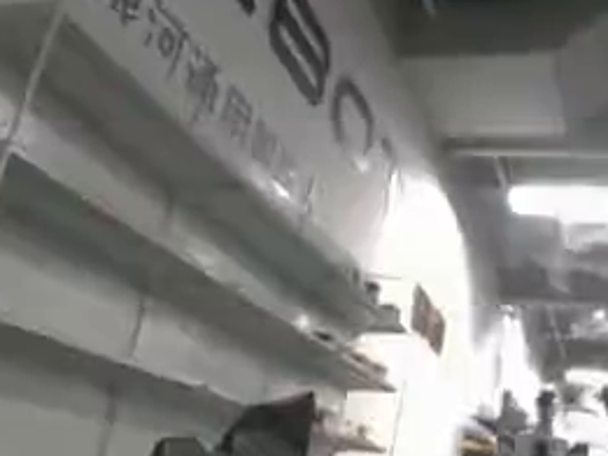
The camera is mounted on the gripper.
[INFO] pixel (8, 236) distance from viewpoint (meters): 2.3
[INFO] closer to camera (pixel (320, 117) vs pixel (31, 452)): pixel (31, 452)
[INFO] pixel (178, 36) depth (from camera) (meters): 3.0
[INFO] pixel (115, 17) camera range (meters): 2.7
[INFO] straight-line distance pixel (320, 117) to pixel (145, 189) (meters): 1.8
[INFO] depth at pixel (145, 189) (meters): 2.7
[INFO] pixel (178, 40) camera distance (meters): 3.0
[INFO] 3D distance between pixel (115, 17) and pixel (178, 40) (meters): 0.4
